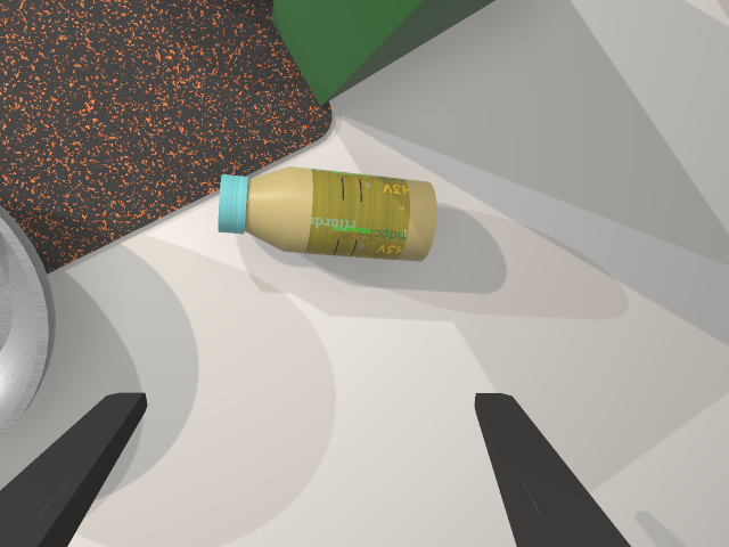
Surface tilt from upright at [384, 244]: 55°
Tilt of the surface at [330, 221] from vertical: 82°
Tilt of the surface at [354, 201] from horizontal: 22°
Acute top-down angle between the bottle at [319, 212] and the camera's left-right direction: 6°
